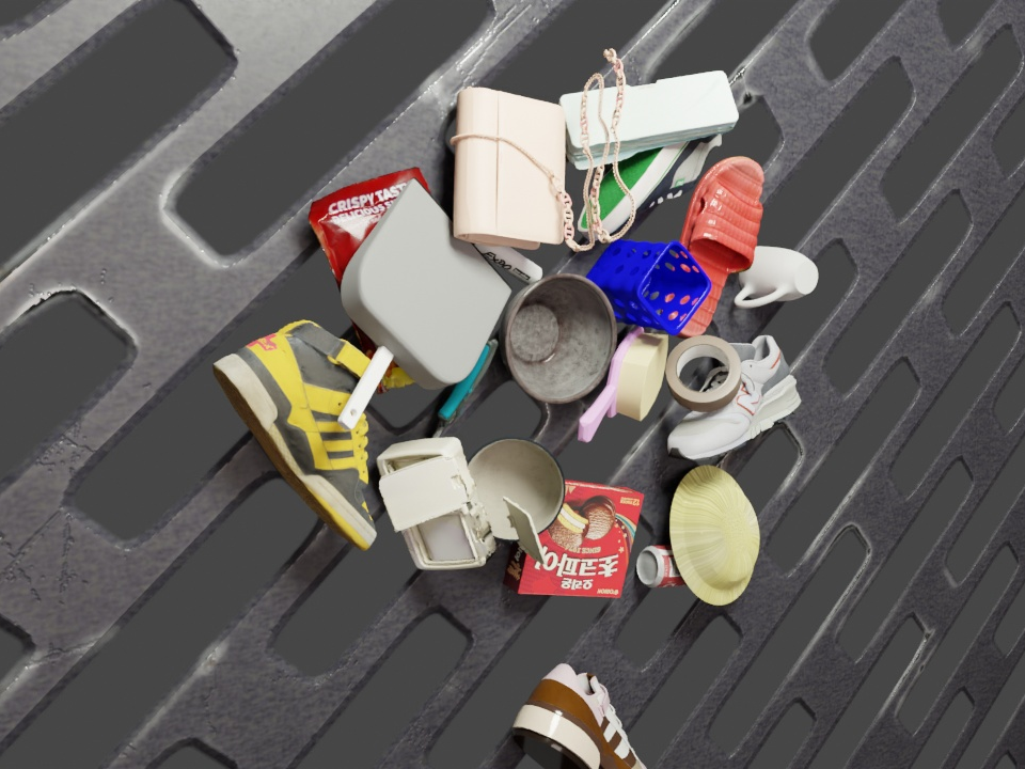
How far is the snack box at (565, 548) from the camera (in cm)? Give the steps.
Opposite edges: (511, 551), (632, 551)
True span across the line of sight ≈ 14.8 cm
Span in pixels = 632 - 511 = 121 px
Focal length ≈ 980 px
Distance = focal length × true span / span in pixels = 980 × 14.8 / 121 = 119.9 cm
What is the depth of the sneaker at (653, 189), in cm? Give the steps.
Opposite edges: (599, 206), (722, 137)
True span across the line of sight ≈ 16.6 cm
Span in pixels = √((722 - 599)² + (206 - 137)²) = 141 px
Distance = focal length × true span / span in pixels = 980 × 16.6 / 141 = 115.4 cm
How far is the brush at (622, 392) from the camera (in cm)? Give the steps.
Opposite edges: (642, 328), (581, 441)
True span across the line of sight ≈ 14.7 cm
Span in pixels = √((642 - 581)² + (441 - 328)²) = 128 px
Distance = focal length × true span / span in pixels = 980 × 14.7 / 128 = 112.5 cm
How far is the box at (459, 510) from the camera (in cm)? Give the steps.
Opposite edges: (380, 496), (564, 496)
True span across the line of sight ≈ 18.8 cm
Span in pixels = 564 - 380 = 184 px
Distance = focal length × true span / span in pixels = 980 × 18.8 / 184 = 100.1 cm
